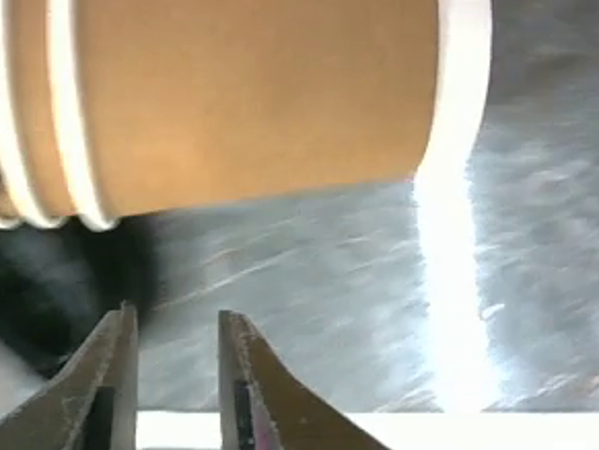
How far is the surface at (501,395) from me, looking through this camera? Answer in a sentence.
Its depth is about 26.3 cm.

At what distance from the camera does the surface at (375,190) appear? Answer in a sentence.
I'd say 26.9 cm.

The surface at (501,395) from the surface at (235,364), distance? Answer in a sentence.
That's roughly 17.0 cm.

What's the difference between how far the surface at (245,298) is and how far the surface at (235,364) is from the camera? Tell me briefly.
Just about 19.3 cm.

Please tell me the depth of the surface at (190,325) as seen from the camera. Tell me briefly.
Depth: 32.3 cm.

